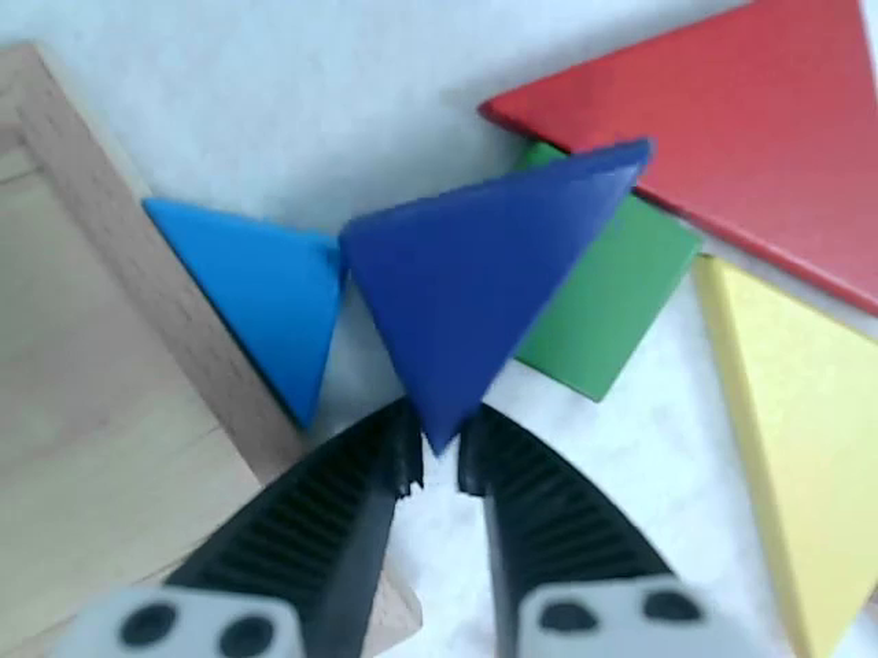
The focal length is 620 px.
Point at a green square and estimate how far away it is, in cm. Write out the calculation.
Location: (611, 294)
Endpoints: (557, 378), (665, 214)
Span in the image = √((665 − 557)² + (378 − 214)²) = 196 px
Real span ≈ 3.5 cm
Distance from the camera = focal length × real span ÷ span in the image = 620 × 3.5 ÷ 196 = 11.1 cm
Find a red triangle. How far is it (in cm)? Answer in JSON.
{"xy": [741, 124], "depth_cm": 10.8}
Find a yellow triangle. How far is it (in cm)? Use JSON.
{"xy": [803, 413], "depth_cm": 12.2}
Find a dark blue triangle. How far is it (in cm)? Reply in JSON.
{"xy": [473, 262], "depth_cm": 9.6}
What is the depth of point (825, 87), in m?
0.108
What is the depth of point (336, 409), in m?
0.119
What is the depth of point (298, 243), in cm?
10.7
